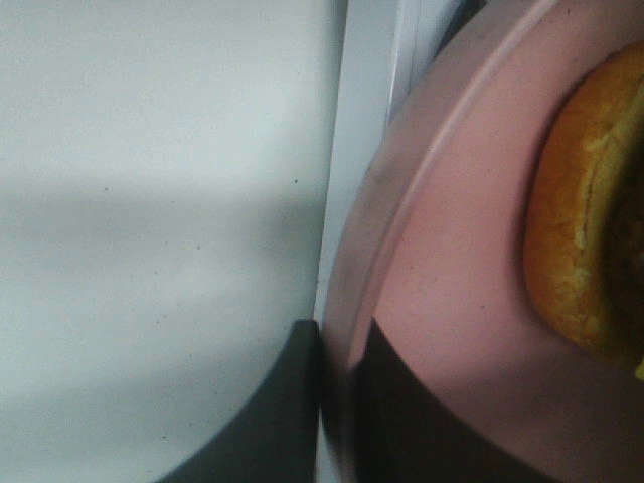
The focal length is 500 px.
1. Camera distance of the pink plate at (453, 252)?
Approximately 5.2 inches
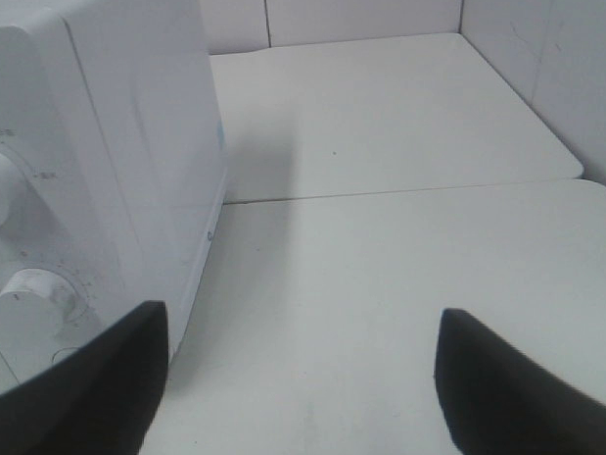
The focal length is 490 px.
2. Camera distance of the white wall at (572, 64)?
Approximately 21.4 inches
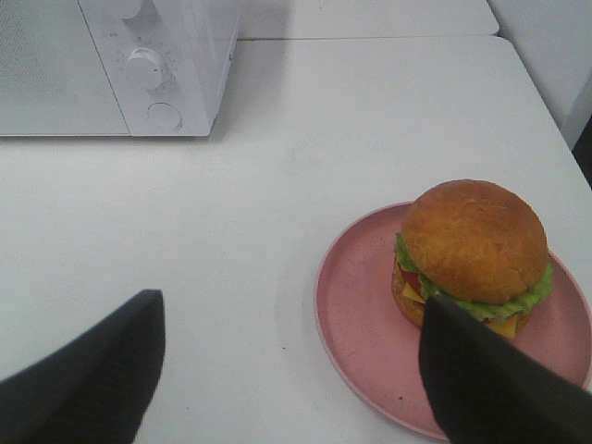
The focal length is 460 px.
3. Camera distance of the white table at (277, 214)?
Approximately 18.2 inches
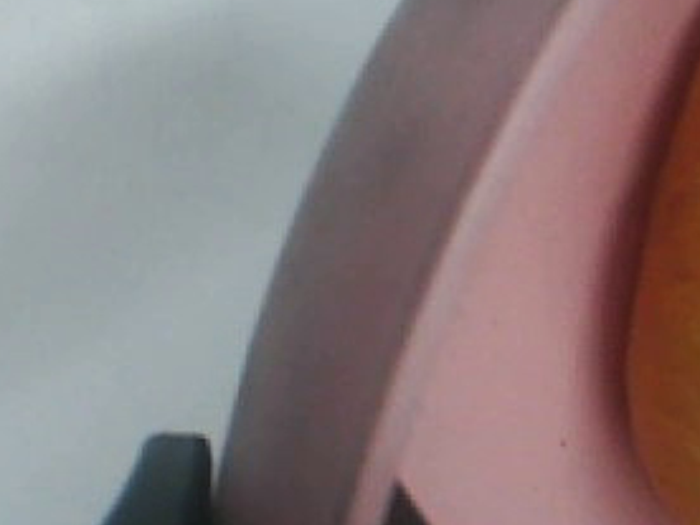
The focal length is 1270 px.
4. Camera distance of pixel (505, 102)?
Approximately 3.3 inches
